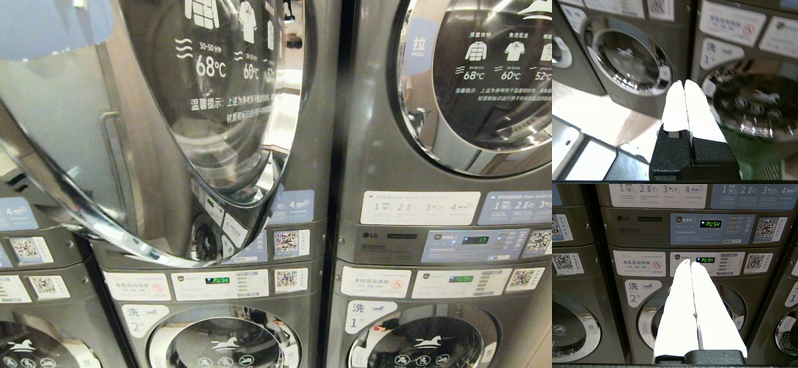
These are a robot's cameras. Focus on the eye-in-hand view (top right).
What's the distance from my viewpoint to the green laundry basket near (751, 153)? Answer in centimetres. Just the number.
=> 105.1
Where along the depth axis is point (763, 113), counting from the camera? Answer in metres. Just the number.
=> 0.783
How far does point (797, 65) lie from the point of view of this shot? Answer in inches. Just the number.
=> 20.8
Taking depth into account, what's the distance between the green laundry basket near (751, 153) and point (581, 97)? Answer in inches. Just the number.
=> 56.0
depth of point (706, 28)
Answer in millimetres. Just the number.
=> 572
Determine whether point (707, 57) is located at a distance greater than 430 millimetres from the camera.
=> Yes
